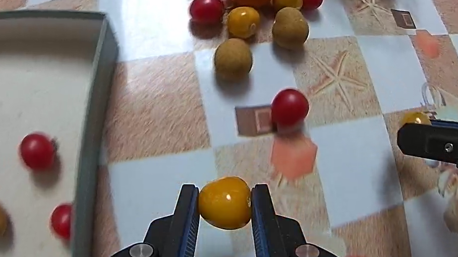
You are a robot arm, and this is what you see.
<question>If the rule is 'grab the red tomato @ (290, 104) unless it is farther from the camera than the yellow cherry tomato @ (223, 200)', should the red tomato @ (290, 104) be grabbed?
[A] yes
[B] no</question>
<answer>B</answer>
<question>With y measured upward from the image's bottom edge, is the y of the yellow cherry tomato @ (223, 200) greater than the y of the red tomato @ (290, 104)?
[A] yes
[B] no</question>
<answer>B</answer>
